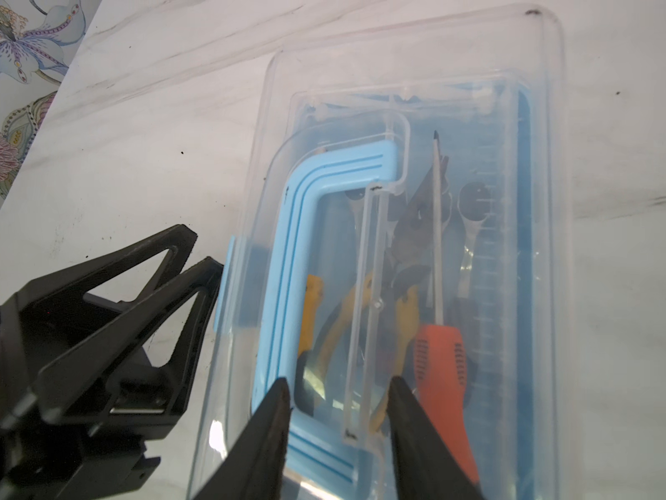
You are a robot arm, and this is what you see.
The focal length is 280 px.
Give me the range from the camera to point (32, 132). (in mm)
Somewhere near 477 mm.
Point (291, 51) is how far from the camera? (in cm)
It's roughly 31.0 cm from the lens.
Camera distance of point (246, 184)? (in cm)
Its depth is about 29.6 cm.
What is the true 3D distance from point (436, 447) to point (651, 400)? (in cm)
~20.6 cm
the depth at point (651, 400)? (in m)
Estimated at 0.173 m.
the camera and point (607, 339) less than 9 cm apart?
No
